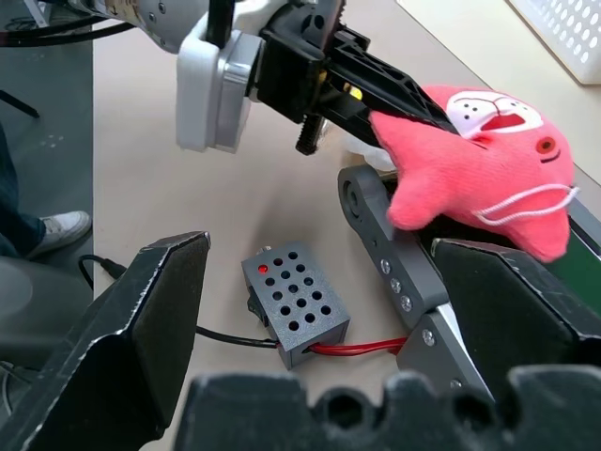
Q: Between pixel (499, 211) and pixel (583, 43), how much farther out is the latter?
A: About 19.0 centimetres
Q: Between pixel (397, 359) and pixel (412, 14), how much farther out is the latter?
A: About 25.9 centimetres
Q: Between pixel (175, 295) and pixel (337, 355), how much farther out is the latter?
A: About 14.0 centimetres
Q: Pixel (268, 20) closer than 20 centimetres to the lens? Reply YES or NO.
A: YES
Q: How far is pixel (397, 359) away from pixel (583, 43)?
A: About 36.0 centimetres
